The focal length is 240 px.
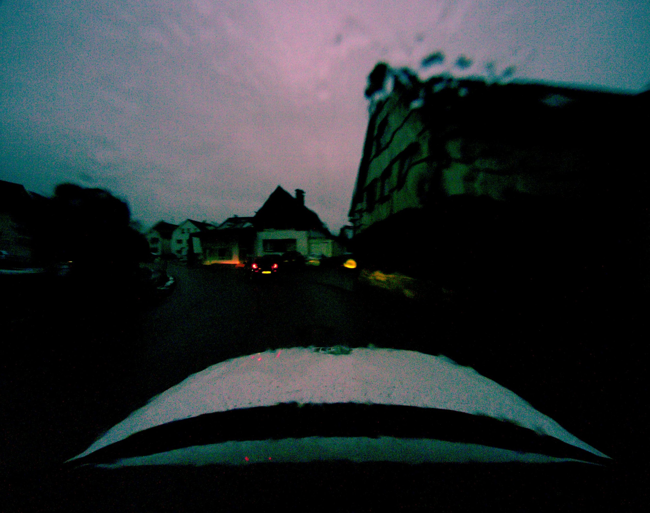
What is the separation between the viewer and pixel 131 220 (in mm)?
8919

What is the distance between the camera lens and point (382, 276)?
1018 centimetres

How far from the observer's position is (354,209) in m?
27.0

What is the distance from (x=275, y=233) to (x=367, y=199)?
63.3ft

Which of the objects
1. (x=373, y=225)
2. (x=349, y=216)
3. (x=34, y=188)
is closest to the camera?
(x=34, y=188)

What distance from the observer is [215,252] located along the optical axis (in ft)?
112

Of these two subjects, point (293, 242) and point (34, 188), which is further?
point (293, 242)

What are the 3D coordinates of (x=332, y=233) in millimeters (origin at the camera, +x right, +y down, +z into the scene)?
(356, -2522, 28650)

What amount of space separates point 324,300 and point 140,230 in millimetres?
7605

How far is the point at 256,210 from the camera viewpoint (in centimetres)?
2977

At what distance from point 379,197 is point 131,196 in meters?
9.67

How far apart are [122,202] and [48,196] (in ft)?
6.13

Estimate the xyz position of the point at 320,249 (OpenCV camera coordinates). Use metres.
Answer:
(-1.10, -0.71, 28.89)

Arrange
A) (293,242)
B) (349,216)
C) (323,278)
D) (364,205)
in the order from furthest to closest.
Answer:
(293,242) → (349,216) → (323,278) → (364,205)

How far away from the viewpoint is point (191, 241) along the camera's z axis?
123ft

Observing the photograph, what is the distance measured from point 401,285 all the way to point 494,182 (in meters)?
4.04

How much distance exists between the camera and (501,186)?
21.9 feet

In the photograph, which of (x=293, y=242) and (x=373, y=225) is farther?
(x=293, y=242)

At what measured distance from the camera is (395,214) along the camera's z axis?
8909 millimetres

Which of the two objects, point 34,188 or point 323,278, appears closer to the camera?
point 34,188

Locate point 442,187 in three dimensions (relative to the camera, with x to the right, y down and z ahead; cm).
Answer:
(306, -181, 658)

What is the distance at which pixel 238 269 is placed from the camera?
105 ft

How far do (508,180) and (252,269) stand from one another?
13113 mm
